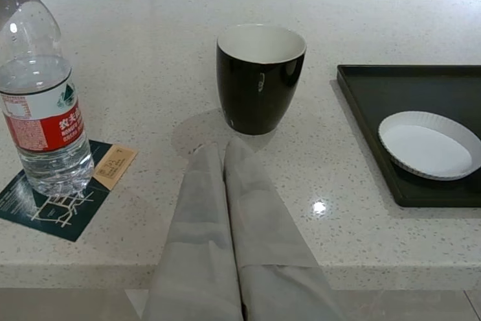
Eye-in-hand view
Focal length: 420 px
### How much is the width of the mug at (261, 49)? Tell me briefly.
The mug at (261, 49) is approximately 81 millimetres in width.

